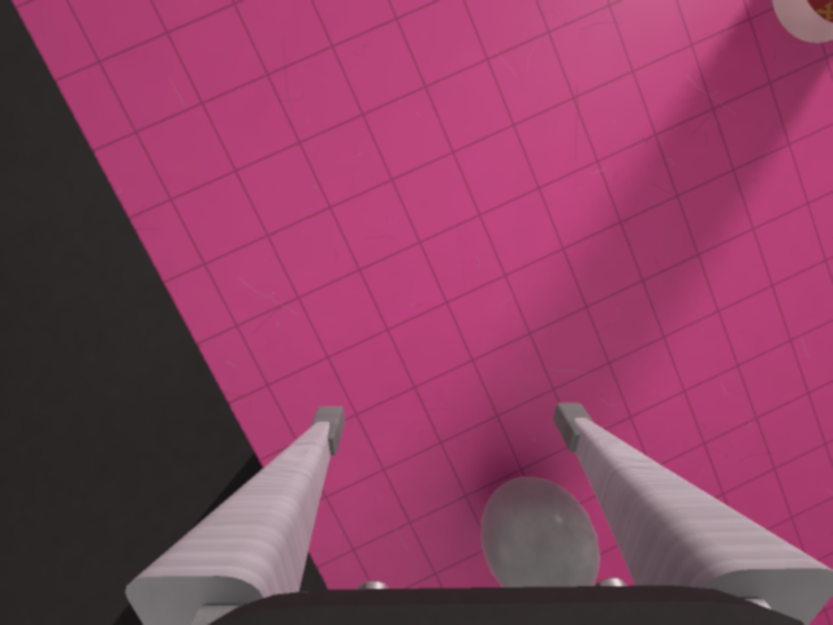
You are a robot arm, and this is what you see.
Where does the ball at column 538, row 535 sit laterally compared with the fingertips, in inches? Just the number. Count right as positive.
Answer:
2.1
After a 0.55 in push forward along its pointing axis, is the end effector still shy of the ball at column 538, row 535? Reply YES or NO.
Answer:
YES
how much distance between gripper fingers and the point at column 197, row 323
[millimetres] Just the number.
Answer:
181
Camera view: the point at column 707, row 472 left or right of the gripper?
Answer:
right
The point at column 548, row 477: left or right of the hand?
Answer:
right
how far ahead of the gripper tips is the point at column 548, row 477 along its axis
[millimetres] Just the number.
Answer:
80
